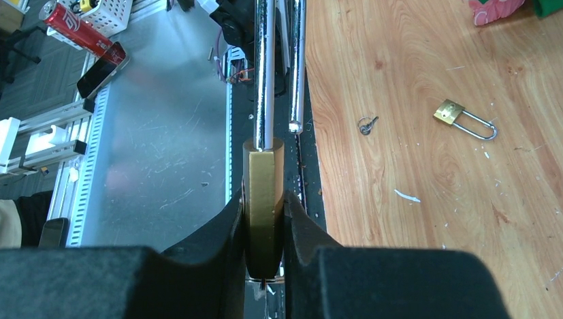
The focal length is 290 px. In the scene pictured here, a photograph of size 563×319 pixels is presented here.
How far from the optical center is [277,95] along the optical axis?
0.505 metres

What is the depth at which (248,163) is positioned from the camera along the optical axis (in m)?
0.101

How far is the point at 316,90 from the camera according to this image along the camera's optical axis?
0.482 m

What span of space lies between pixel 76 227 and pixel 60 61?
2730 mm

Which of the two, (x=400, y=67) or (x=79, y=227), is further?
(x=79, y=227)

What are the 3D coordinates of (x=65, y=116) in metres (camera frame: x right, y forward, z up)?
(-0.525, 0.704, 0.105)

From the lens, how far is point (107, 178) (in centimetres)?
60.4

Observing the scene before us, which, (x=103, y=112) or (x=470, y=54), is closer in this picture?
(x=470, y=54)

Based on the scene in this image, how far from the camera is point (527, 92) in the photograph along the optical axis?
36.3 cm

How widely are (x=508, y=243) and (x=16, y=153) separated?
1.030 m

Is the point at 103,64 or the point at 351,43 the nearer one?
the point at 351,43

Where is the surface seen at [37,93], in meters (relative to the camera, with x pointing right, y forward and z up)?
(-2.173, 2.568, 0.585)

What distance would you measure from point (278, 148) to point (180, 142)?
19.46 inches

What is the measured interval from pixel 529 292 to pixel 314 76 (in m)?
0.392

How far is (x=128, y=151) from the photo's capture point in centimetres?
60.6

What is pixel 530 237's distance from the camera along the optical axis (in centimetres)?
31.6

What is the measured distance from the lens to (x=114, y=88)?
0.698 m

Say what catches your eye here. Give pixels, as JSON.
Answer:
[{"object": "small key ring", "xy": [367, 125]}]
